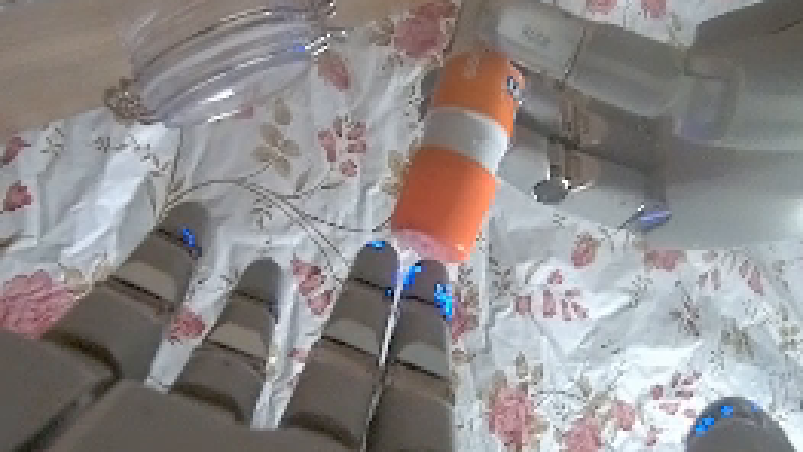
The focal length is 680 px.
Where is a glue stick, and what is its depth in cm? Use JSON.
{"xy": [477, 93], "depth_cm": 18.0}
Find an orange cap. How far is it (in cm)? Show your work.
Location: (444, 200)
Opposite edges: (424, 251), (461, 157)
Size in the image = √((461 - 424)² + (251 - 157)²) = 101 px
True size ≈ 2.6 cm
Depth = focal length · true size / size in the image = 680 · 2.6 / 101 = 17.5 cm
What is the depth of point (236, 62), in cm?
25.7
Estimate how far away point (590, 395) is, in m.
0.763
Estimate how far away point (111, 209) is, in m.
0.595
